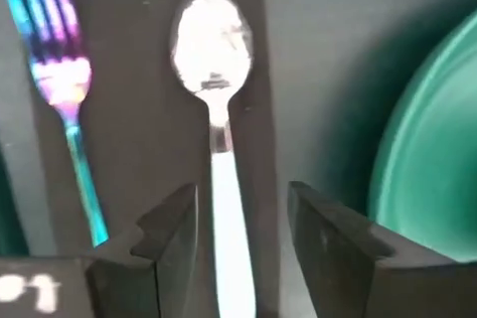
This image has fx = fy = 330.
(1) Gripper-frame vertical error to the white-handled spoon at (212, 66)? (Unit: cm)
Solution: Up 3.4 cm.
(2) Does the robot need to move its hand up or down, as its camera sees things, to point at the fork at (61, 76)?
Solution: Up.
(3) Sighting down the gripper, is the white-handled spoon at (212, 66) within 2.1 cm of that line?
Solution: No.
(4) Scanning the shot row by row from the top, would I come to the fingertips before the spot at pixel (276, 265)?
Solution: Yes.
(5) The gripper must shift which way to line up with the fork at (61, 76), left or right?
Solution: Left.
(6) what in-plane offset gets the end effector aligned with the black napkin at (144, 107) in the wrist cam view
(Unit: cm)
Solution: Left 4.8 cm, up 1.4 cm.
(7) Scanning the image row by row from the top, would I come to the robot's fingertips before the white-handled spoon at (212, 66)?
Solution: No.
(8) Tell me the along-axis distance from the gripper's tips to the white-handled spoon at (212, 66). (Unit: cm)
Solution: 7.0 cm.
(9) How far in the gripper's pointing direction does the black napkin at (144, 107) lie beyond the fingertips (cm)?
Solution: 6.7 cm.
